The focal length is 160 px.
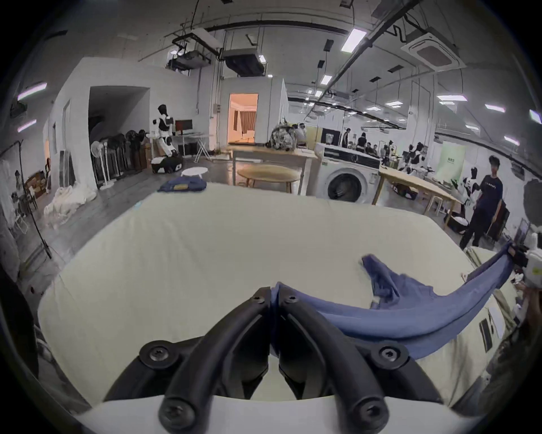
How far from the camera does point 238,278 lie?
39.3cm

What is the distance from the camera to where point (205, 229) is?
1.787 ft

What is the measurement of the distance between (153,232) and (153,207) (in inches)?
8.11

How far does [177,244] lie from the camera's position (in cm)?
45.7

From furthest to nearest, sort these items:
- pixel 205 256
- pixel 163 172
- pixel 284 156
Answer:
pixel 163 172
pixel 284 156
pixel 205 256

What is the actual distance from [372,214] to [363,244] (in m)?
0.36

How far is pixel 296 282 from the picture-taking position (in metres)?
0.40

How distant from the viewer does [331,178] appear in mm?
1393

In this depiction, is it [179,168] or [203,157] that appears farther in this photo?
[203,157]

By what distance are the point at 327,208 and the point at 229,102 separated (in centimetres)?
643.9

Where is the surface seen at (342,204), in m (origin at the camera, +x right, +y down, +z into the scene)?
(0.427, -0.076, 0.903)

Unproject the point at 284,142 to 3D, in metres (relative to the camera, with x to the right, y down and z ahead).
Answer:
(0.128, -0.729, 1.465)

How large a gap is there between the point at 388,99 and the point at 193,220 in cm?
971.0

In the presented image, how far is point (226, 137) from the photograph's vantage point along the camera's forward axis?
5.76m

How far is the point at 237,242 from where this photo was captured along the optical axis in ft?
1.70

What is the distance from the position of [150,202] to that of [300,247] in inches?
28.91

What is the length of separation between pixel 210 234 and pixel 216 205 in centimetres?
22.1

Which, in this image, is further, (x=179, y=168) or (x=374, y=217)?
(x=179, y=168)

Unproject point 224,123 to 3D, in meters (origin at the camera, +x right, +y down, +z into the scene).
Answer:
(-1.831, -3.709, 5.492)

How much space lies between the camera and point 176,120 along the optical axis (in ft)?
12.43

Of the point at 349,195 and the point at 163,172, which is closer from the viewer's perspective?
the point at 349,195

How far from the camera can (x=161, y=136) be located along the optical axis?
2621mm

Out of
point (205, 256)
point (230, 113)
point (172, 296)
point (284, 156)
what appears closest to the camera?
point (172, 296)
